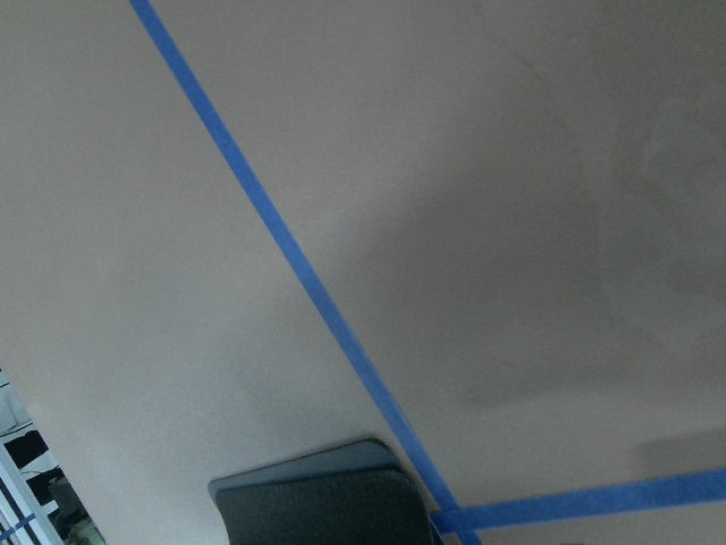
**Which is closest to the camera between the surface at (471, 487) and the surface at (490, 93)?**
the surface at (490, 93)

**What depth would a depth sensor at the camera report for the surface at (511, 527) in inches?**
approx. 8.0 in

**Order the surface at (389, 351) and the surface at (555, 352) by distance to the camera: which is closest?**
the surface at (555, 352)

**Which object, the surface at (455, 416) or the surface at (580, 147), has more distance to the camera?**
the surface at (455, 416)

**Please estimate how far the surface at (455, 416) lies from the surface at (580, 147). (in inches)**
approx. 4.3 in

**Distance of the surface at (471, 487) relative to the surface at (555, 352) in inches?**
approx. 2.9 in

